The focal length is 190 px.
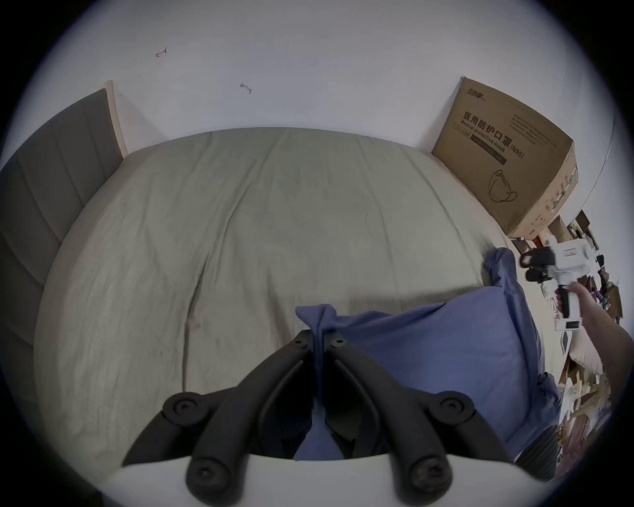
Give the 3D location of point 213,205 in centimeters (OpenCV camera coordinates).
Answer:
(-19.0, -9.0, 30.4)

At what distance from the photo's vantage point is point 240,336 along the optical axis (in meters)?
0.187

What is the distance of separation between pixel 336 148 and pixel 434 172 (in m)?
0.401

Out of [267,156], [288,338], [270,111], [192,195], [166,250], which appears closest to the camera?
[288,338]

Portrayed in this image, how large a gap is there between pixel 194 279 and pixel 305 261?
157mm

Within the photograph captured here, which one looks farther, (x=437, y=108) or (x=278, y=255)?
(x=437, y=108)

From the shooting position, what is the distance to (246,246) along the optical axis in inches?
10.28

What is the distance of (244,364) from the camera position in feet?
0.556

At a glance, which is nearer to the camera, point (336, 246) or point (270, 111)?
point (336, 246)

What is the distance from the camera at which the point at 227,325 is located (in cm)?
19.2

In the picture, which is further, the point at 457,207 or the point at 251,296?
the point at 457,207

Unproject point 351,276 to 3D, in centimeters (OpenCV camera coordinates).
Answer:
(4.8, 3.0, 25.8)

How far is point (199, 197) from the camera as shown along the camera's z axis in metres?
0.313

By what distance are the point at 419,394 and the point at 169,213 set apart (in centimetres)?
41.4

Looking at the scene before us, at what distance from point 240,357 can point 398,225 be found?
0.340 m

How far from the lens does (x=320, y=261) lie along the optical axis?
26.5cm

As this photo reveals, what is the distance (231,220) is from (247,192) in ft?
0.267

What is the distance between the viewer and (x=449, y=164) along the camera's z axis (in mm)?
710

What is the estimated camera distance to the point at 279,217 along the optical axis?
12.04 inches

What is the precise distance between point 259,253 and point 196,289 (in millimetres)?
100

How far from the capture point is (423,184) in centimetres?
49.2

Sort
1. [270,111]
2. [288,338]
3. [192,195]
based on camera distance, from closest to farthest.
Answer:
[288,338] < [192,195] < [270,111]

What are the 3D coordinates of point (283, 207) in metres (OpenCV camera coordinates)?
(-0.060, -0.083, 0.322)
